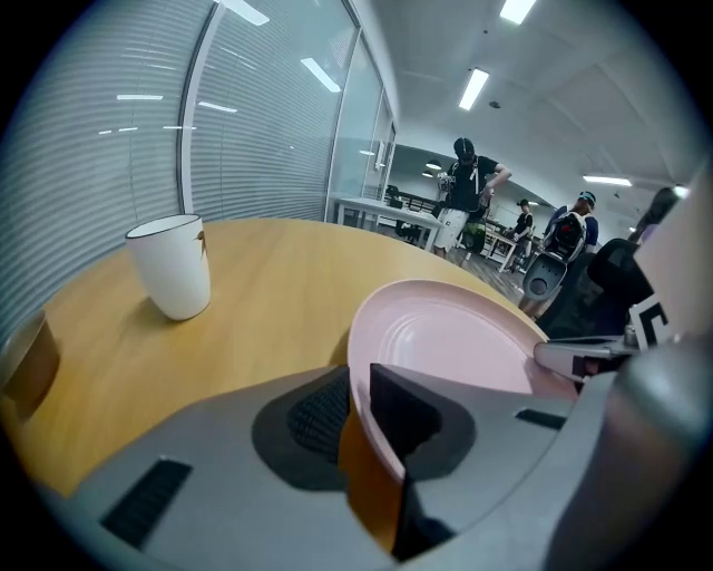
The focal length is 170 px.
distance from pixel <326, 329> to the plate at <457, 340> is roughly 14.1 cm
The direct distance between pixel <335, 164> and pixel <486, 269> works out to 356.7 cm.
From the lens, the plate at <457, 340> is about 16.3 cm away.
Looking through the camera, pixel <335, 164> is about 126.2 cm away.
